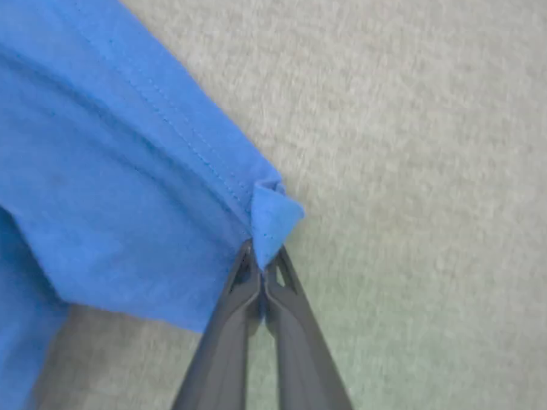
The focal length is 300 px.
### For this image, determine the depth of the spot at pixel (370, 90). Reply in plain English.
It's 11.4 centimetres away.

### Work out how far the spot at pixel (317, 277) is from the camera's viewpoint. Reply in plain English.
10.6 centimetres or so.

### How far is the spot at pixel (370, 90) located from the spot at pixel (510, 20)? Reply in plain English.
Roughly 8.3 centimetres.

### Compute the depth of the spot at pixel (309, 11) in camera coordinates. Reply in plain English.
Roughly 11.2 centimetres.

### Where along the depth axis is the spot at pixel (428, 332), counting from the camera? Reply in plain English.
I'd estimate 11.3 centimetres.

